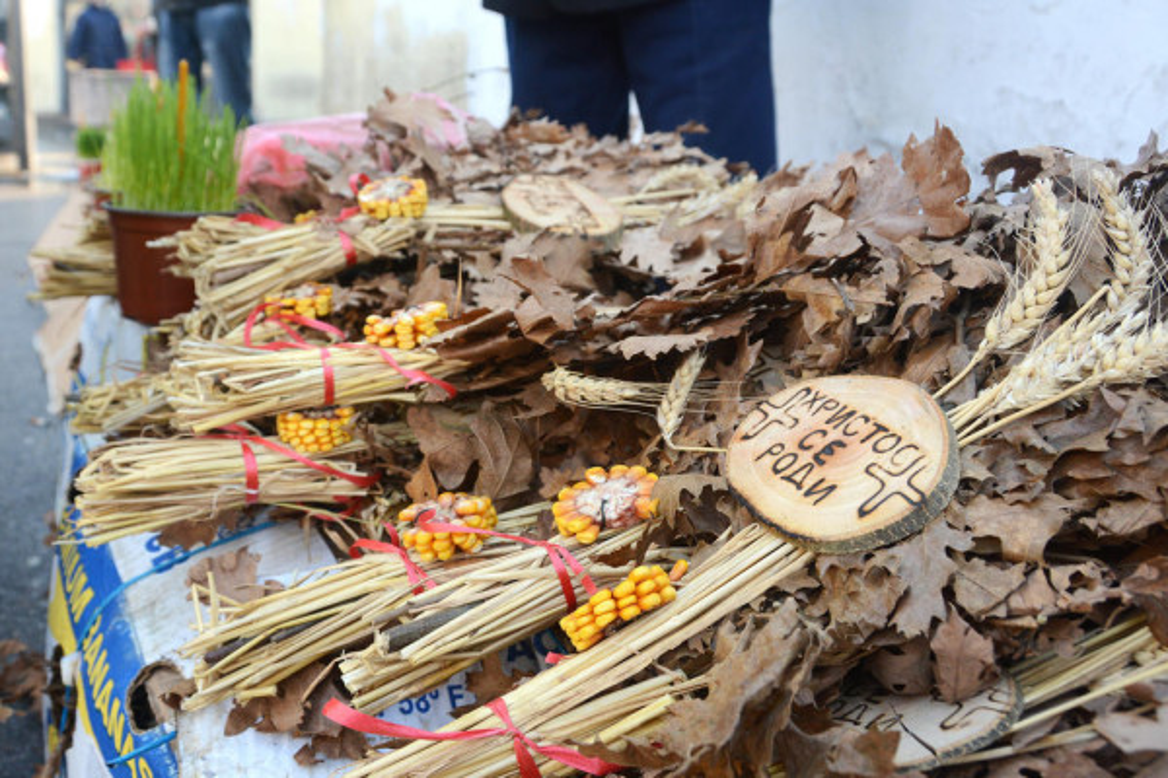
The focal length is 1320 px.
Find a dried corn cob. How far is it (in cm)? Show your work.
Position in the image: (621, 603)
Endpoints: (569, 635), (688, 565)
Apparent size = sqrt((688 - 569)^2 + (635 - 565)^2) = 138 px
Real size ≈ 6.2 cm
Distance = focal length * real size / apparent size = 1320 * 6.2 / 138 = 59.3 cm
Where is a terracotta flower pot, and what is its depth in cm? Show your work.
Position in the image: (148, 265)
Endpoints: (137, 211), (158, 321)
Apparent size = sqrt((158 - 137)^2 + (321 - 211)^2) = 112 px
Real size ≈ 8.6 cm
Distance = focal length * real size / apparent size = 1320 * 8.6 / 112 = 101.4 cm
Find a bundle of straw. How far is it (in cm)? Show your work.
Position in the image: (320, 617)
Endpoints: (195, 671), (542, 508)
Apparent size = sqrt((542 - 195)^2 + (671 - 508)^2) = 383 px
Real size ≈ 18.8 cm
Distance = focal length * real size / apparent size = 1320 * 18.8 / 383 = 64.8 cm
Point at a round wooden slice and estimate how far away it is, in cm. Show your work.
Position in the image: (845, 461)
Endpoints: (727, 467), (956, 458)
Apparent size = sqrt((956 - 727)^2 + (467 - 458)^2) = 229 px
Real size ≈ 10.2 cm
Distance = focal length * real size / apparent size = 1320 * 10.2 / 229 = 58.8 cm
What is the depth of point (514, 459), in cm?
72.2
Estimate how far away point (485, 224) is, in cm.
89.7
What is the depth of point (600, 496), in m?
0.656
